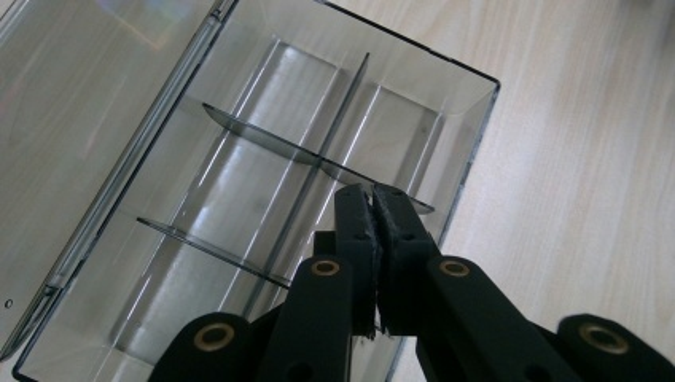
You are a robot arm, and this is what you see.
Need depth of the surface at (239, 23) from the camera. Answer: 19.1 cm
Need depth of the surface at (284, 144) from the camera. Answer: 16.5 cm
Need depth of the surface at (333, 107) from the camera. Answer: 19.3 cm
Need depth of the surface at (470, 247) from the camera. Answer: 18.6 cm
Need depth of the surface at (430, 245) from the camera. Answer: 8.0 cm
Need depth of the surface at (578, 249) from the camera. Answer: 19.2 cm
